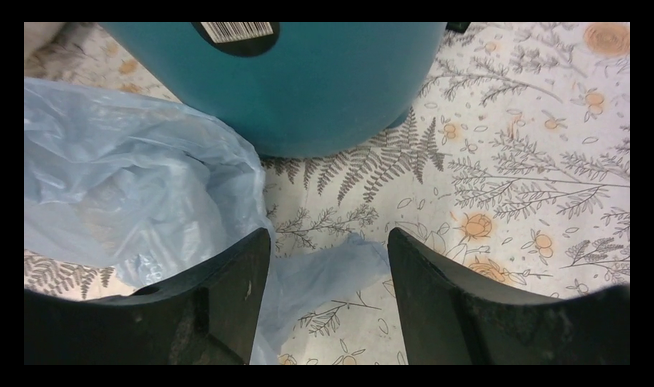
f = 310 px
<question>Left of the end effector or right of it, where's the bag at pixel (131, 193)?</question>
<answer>left</answer>
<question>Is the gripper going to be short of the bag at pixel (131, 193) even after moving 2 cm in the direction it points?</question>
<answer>yes</answer>
